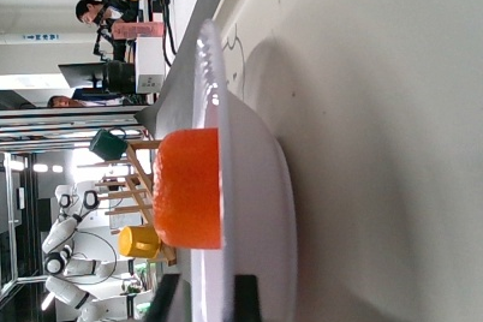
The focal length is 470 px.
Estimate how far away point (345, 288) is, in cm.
17.3
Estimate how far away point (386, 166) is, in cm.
14.2
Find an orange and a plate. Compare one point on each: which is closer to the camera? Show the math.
Orange: at (188, 196), depth ≈ 21.0 cm
Plate: at (256, 191), depth ≈ 17.3 cm
Compare the depths: 17.3 < 21.0
Closer: plate
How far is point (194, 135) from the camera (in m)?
0.222
